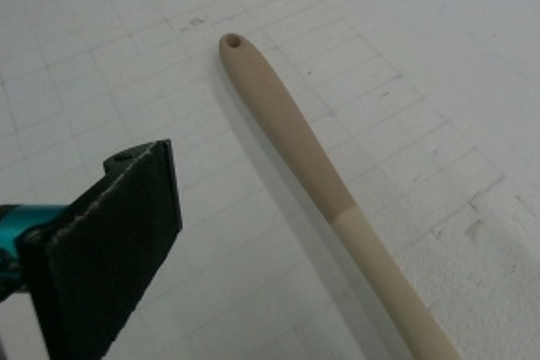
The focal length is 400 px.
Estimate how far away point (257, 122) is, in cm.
20.1
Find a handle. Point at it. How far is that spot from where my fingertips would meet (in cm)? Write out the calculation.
Where the fingertips would meet: pixel (353, 161), depth ≈ 11.2 cm
Handle: pixel (260, 89), depth ≈ 19.9 cm
Forward = object depth − fingertip depth = 19.9 − 11.2 = 8.7 cm
Right of the fingertips ≈ -3.9 cm
Down from the fingertips ≈ -3.0 cm
Total distance = √(forward² + right² + down²) = √(8.7² + (-3.9)² + (-3.0)²) = 10.0 cm
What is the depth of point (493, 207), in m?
0.179
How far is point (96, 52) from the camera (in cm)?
22.8
